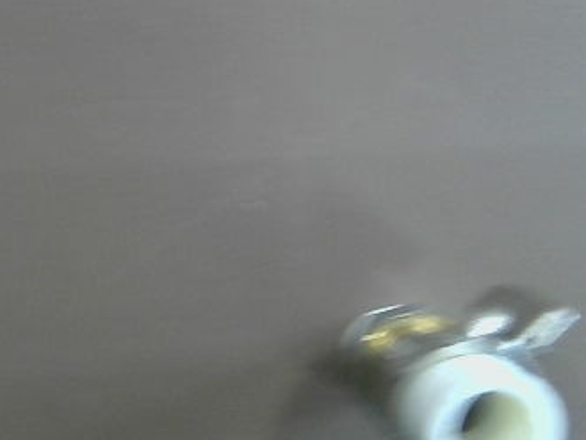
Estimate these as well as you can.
**Question:** Find the distance between the spot at (105,11) and the camera. [centimetres]
**Answer:** Approximately 28.8 centimeters

**Question:** I'm checking: the spot at (98,161) further than 16 centimeters from the camera? Reply YES or NO.
**Answer:** YES

**Question:** Let me know the depth of the spot at (0,364). [centimetres]
**Answer:** Approximately 28.9 centimeters

**Question:** Depth of the spot at (143,218) from the viewer, in centimetres?
**Answer:** Approximately 29.4 centimeters

**Question:** For this image, is the spot at (581,437) less than 45 centimeters away from the camera? Reply YES or NO.
**Answer:** YES

**Question:** Where along the depth axis is the spot at (212,278), counting from the camera, in centimetres?
**Answer:** Approximately 29.9 centimeters

